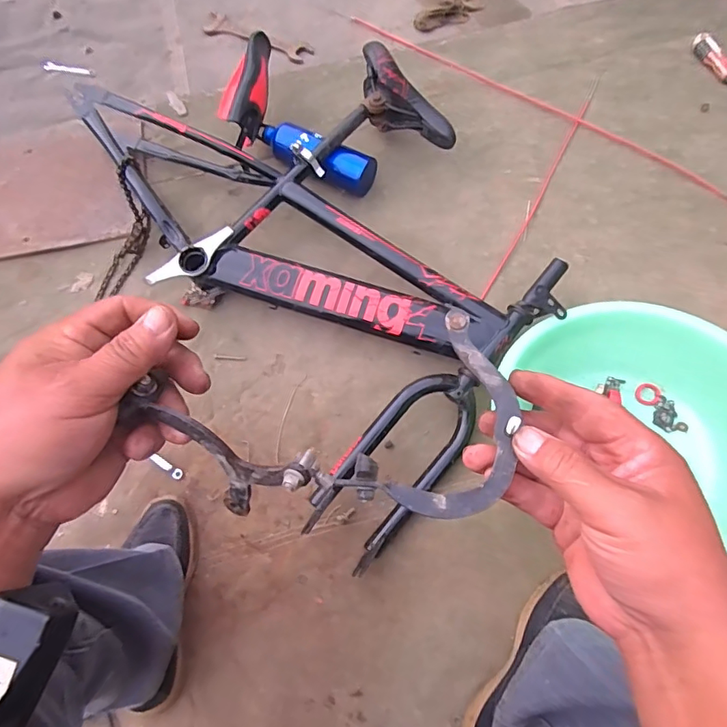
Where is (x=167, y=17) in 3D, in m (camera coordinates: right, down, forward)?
(-0.409, -0.723, 1.040)

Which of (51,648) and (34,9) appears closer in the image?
(51,648)

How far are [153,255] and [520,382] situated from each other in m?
0.795

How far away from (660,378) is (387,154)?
608mm

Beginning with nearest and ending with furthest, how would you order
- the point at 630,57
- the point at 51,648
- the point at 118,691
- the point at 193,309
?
1. the point at 51,648
2. the point at 118,691
3. the point at 193,309
4. the point at 630,57

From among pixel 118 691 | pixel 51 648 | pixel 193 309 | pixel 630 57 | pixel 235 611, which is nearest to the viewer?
pixel 51 648

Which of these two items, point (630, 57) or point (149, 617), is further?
point (630, 57)

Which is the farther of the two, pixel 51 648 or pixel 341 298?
pixel 341 298

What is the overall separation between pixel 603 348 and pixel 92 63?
1.116m

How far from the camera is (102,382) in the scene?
0.795ft

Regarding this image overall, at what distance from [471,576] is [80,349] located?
24.25 inches

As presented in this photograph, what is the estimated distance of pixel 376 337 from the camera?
0.821 m

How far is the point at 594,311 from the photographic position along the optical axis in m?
0.721

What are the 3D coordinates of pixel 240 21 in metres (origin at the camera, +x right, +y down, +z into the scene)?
(-0.257, -0.716, 1.042)

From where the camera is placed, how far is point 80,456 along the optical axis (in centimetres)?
24.4

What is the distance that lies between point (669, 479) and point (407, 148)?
84.0cm

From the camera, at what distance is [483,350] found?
0.747 m

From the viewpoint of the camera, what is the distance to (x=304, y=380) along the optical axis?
0.808 m

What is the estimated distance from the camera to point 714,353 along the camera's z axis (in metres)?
0.670

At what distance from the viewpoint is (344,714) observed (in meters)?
0.664

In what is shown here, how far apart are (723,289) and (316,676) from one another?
89.4 centimetres

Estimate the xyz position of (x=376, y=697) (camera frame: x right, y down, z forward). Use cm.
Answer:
(1.7, 44.7, 66.6)

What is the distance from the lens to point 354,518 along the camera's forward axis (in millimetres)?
740
